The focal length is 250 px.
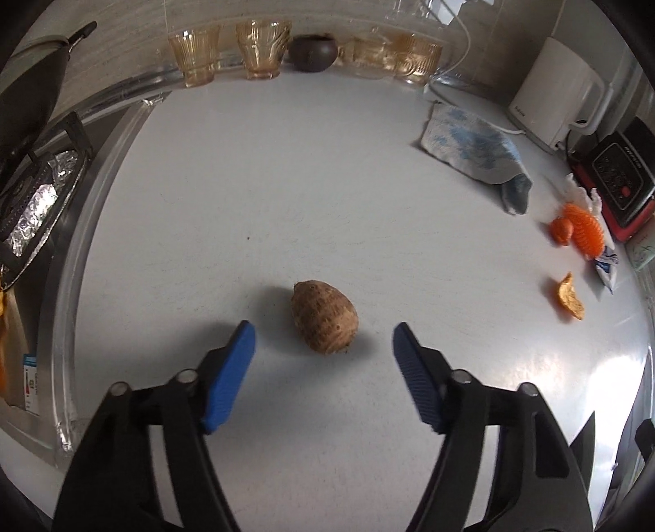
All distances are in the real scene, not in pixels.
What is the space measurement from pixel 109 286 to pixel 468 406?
0.199 meters

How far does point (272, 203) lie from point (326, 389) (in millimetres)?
121

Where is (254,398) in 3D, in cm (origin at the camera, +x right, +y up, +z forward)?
(-3.4, -6.5, 10.8)

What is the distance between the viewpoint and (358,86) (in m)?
0.284

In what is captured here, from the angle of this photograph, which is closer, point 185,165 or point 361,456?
point 361,456

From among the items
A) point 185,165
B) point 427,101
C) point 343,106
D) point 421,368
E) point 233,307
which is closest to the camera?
point 421,368

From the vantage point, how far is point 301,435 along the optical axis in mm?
102

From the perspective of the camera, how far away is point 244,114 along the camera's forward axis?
8.67 inches

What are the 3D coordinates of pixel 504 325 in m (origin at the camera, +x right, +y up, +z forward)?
(0.126, -0.041, 0.139)

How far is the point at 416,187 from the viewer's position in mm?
189

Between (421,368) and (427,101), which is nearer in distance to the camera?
(421,368)

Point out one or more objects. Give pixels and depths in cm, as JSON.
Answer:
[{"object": "bench", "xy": [328, 184], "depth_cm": 17.8}, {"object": "dark brown bowl", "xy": [313, 52], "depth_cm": 26.1}]

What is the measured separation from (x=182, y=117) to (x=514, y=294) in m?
0.367

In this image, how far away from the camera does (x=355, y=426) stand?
106mm

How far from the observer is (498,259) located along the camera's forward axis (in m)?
0.165

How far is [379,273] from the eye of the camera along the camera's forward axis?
5.82 inches

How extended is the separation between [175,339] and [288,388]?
0.220 feet

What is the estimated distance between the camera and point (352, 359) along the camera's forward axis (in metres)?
0.123
